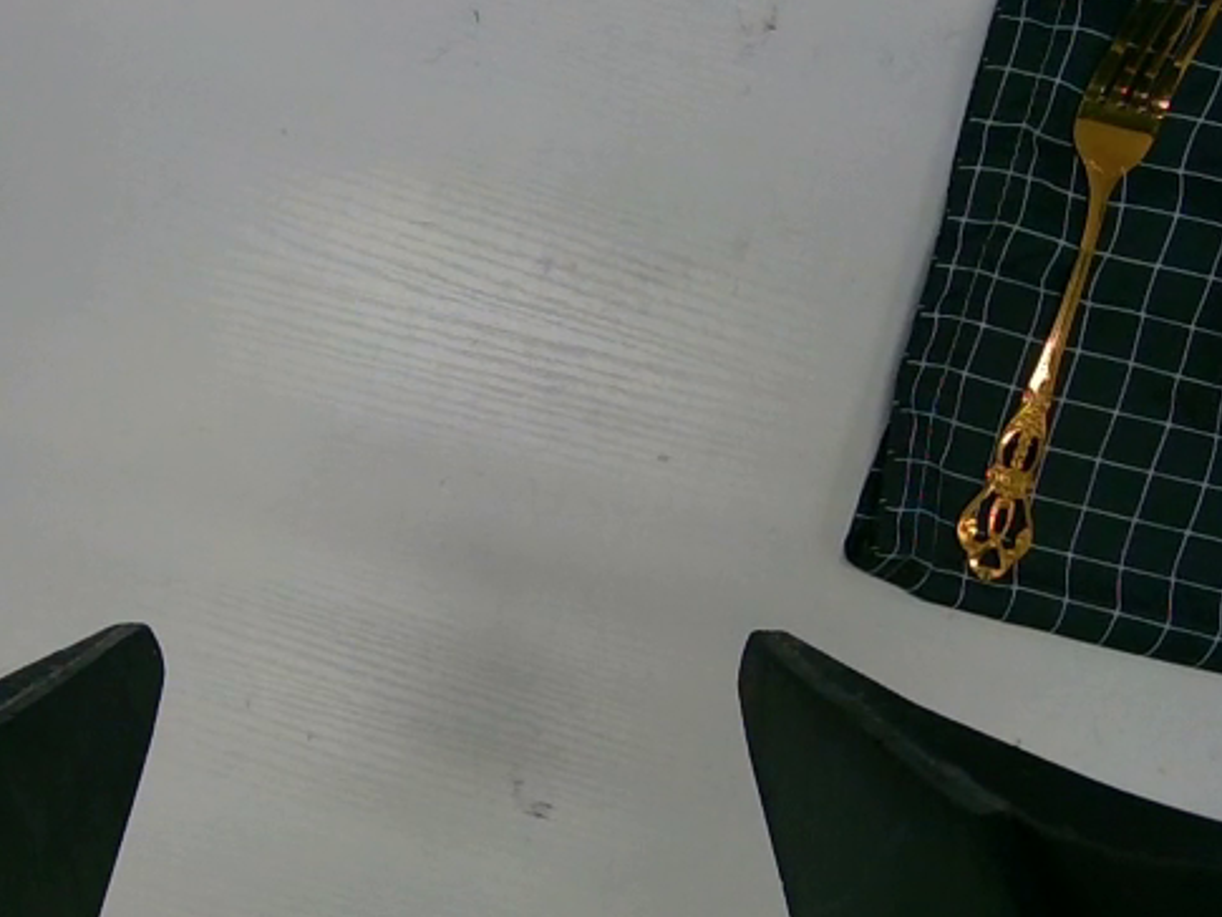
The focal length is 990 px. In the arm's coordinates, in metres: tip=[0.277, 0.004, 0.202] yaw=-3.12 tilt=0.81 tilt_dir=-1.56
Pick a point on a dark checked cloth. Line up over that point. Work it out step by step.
Dark checked cloth: at (1165, 555)
Going straight down, the gripper lands at: (467, 546)
Error right in the image: about 0.234 m
Error up in the image: about -0.002 m
Image right, in the arm's axes = (cos(yaw), sin(yaw)) = (cos(-3.12), sin(-3.12)) = (-1.000, -0.022)
Image up, in the arm's axes = (-sin(yaw), cos(yaw)) = (0.022, -1.000)
Move = error right * image right + error up * image up = 0.234 * (-1.000, -0.022) + (-0.002) * (0.022, -1.000) = (-0.234, -0.003) m
New position = tip + move = (0.277, 0.004) + (-0.234, -0.003) = (0.043, 0.001) m
Length of the move = sqrt((-0.234)^2 + (-0.003)^2) = 0.234 m
Lined up to begin with (within 0.02 m)? 0.234 >= 0.02, so no
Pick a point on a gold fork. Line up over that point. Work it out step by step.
Gold fork: at (1127, 102)
Going straight down, the gripper lands at: (467, 546)
Error right in the image: about 0.211 m
Error up in the image: about 0.144 m
Image right, in the arm's axes = (cos(yaw), sin(yaw)) = (cos(-3.12), sin(-3.12)) = (-1.000, -0.022)
Image up, in the arm's axes = (-sin(yaw), cos(yaw)) = (0.022, -1.000)
Move = error right * image right + error up * image up = 0.211 * (-1.000, -0.022) + 0.144 * (0.022, -1.000) = (-0.208, -0.149) m
New position = tip + move = (0.277, 0.004) + (-0.208, -0.149) = (0.069, -0.145) m
Length of the move = sqrt((-0.208)^2 + (-0.149)^2) = 0.256 m
Lined up to begin with (within 0.02 m)? 0.256 >= 0.02, so no
